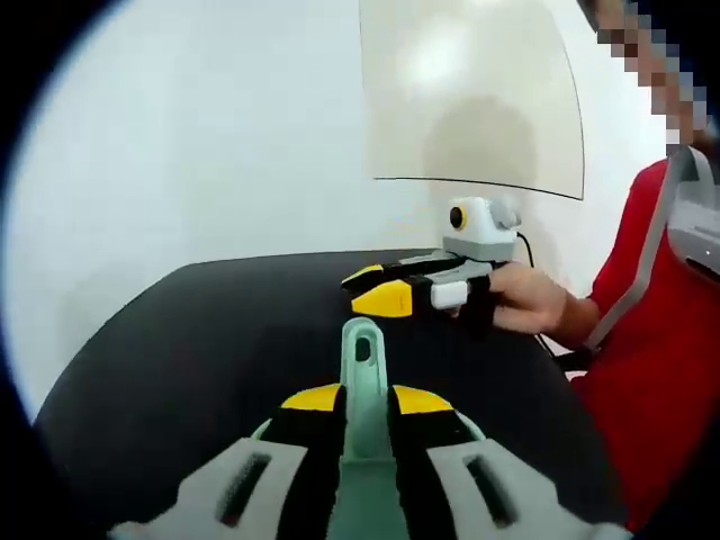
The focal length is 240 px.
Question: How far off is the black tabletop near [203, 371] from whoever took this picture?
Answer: 18.4cm

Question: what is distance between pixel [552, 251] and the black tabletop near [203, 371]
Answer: 75.2cm

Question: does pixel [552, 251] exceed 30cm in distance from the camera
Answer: Yes

